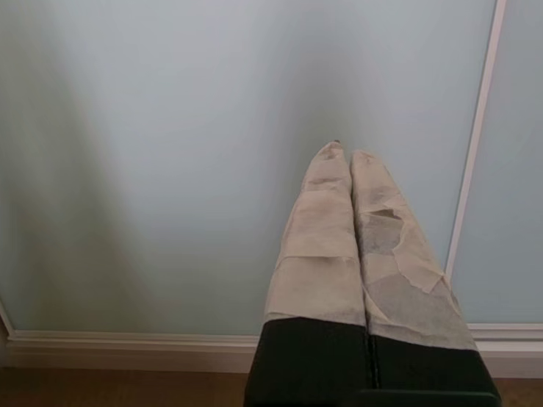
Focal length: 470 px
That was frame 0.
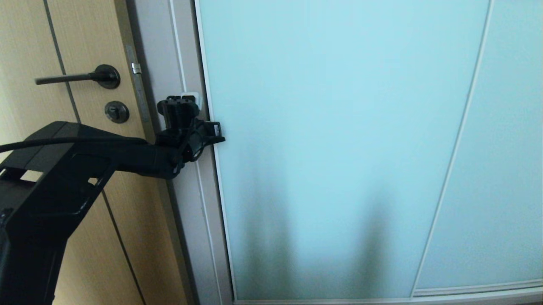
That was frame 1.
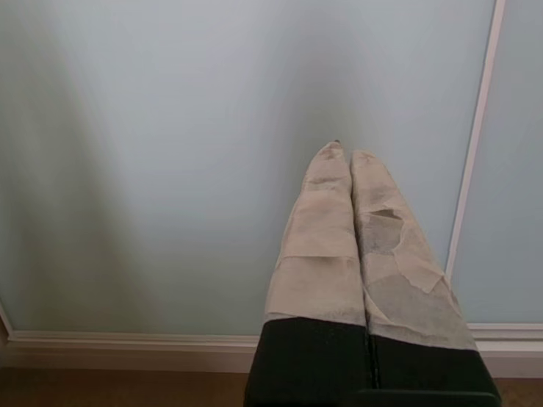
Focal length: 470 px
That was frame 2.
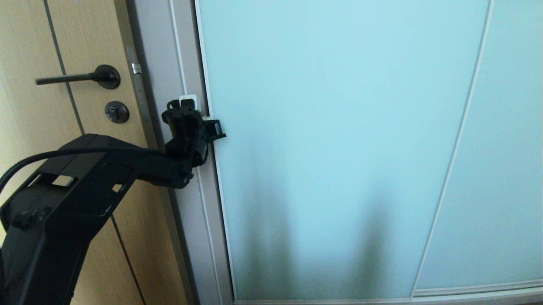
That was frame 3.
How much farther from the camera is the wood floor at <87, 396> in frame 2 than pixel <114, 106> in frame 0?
0.26 metres.
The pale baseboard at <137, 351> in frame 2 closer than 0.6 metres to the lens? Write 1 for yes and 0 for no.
0
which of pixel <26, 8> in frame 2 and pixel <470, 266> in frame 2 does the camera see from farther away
Pixel <470, 266> in frame 2.
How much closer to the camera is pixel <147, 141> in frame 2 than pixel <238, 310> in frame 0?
0.18 metres.
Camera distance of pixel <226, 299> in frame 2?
0.85 metres.
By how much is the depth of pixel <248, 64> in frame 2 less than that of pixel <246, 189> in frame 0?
0.10 metres.
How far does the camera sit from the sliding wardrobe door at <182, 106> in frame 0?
0.65 metres.
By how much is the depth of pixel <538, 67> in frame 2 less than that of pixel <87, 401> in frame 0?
0.31 metres.
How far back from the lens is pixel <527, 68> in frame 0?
0.61 metres.
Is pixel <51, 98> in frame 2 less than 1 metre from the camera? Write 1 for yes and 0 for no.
1
